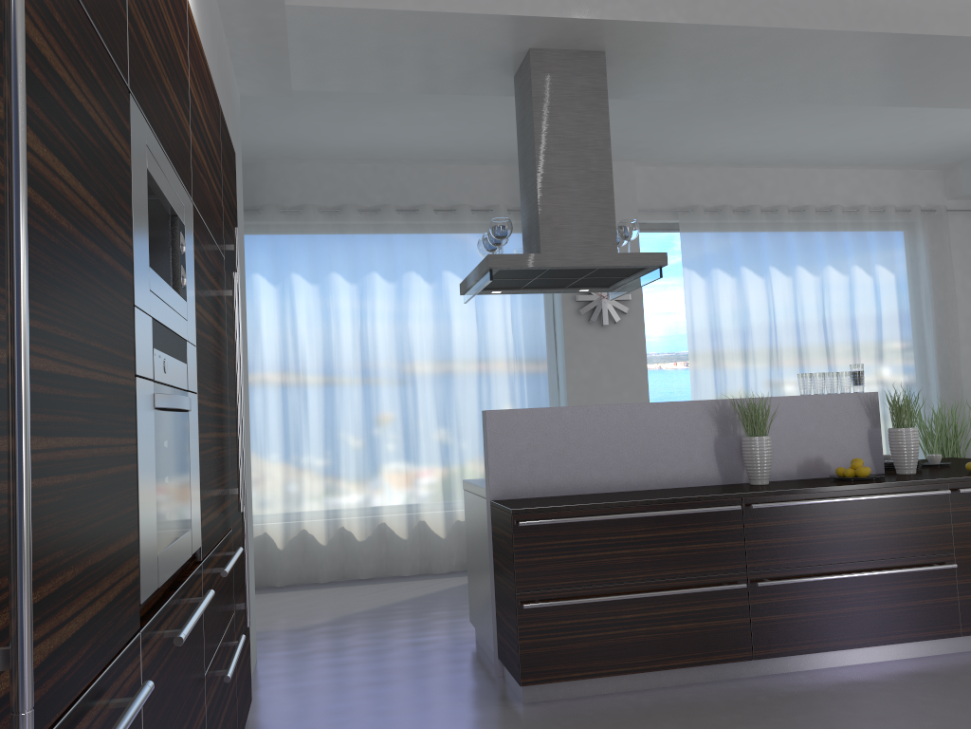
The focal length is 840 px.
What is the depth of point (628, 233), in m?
4.628
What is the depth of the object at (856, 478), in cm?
431.8
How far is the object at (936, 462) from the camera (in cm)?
492.8
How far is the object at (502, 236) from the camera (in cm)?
450.7
